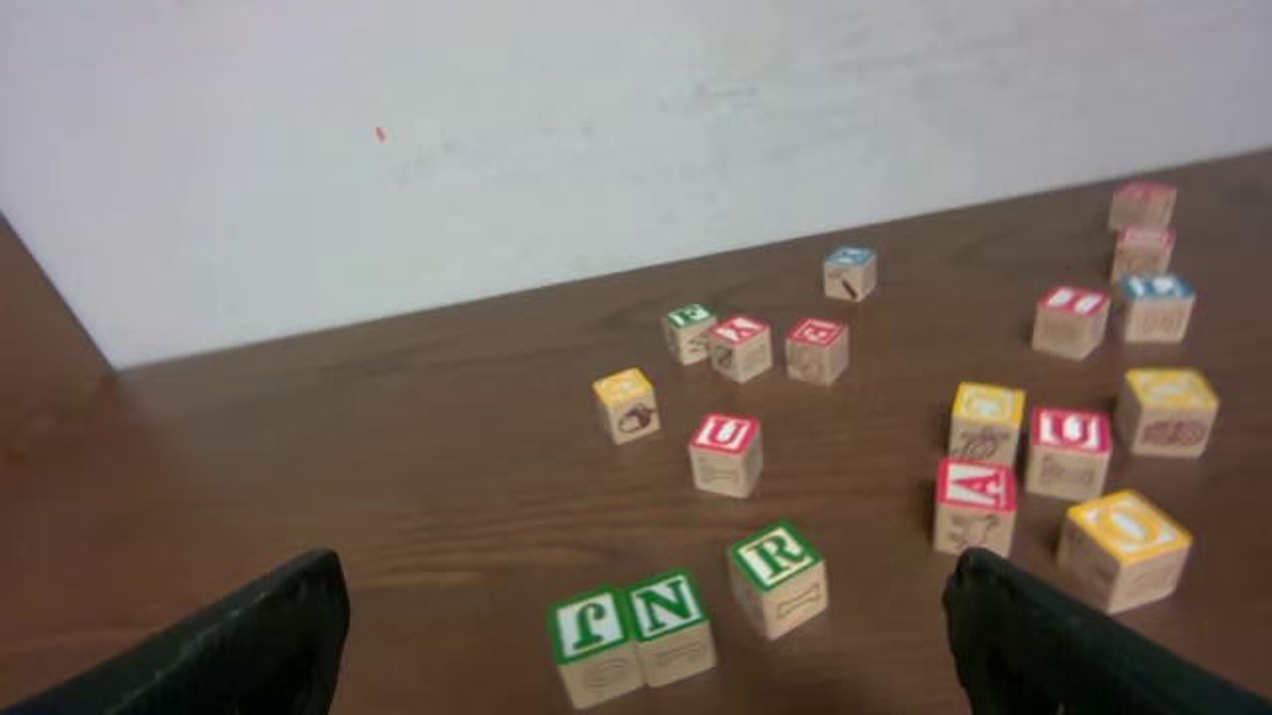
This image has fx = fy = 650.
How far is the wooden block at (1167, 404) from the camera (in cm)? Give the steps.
True size ~ 4.2 cm
Endpoints: (1167, 370), (1167, 455)
Apparent size = 455 - 370 = 85 px
Depth = focal length * true size / apparent size = 650 * 4.2 / 85 = 32.1 cm
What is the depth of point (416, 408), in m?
0.48
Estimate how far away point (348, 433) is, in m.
0.47
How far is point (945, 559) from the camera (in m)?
0.29
